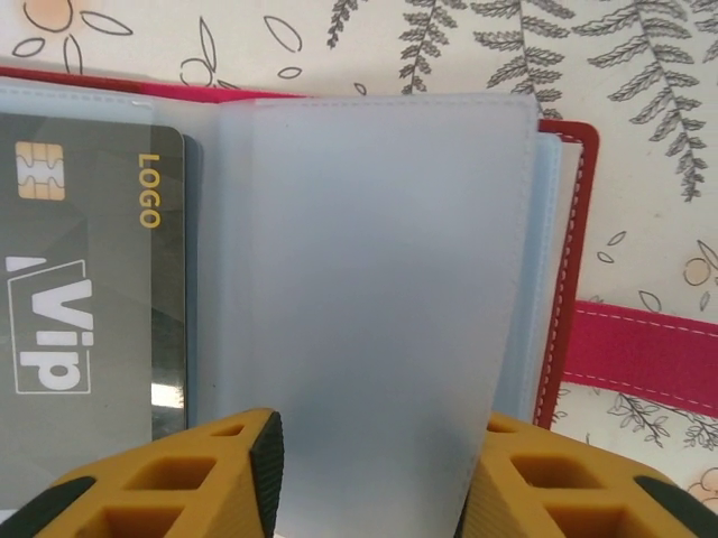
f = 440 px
### If the robot picked up the credit card near <93, 372> and carried it over to the wallet near <379, 257>, would it move up or down in the image?
up

### Which lateral direction decreases the gripper's distance from the red cover near <572, 131>?
right

### The wallet near <379, 257> is fixed in place; which horizontal direction should the red cover near <572, 131> be shifted to reach it?
left

### So in this shot, is the red cover near <572, 131> right or left of the credit card near <93, 372>?
right

### Tell me if the wallet near <379, 257> is up or down from the red cover near <572, 131> in this photo.
down

